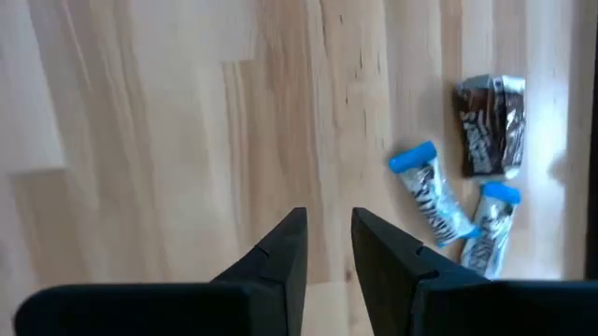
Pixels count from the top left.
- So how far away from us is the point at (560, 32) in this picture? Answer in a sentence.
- The estimated depth of the point at (560, 32) from the camera is 243 mm.
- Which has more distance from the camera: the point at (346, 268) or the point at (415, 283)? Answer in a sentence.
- Of the point at (415, 283) and the point at (346, 268), the more remote from the camera is the point at (346, 268).
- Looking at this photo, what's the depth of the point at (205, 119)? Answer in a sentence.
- Relative to the camera, the point at (205, 119) sits at a depth of 204 mm.
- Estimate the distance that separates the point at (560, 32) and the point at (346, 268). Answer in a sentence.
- The Euclidean distance from the point at (560, 32) to the point at (346, 268) measures 257 mm.
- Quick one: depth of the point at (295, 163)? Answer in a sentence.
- Looking through the camera, the point at (295, 163) is about 220 mm away.
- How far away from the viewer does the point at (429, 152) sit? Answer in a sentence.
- The z-distance from the camera to the point at (429, 152) is 223 mm.
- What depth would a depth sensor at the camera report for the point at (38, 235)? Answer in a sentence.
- From the viewpoint of this photo, the point at (38, 235) is 195 mm away.
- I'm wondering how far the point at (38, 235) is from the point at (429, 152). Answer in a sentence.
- Taking depth into account, the point at (429, 152) and the point at (38, 235) are 272 mm apart.
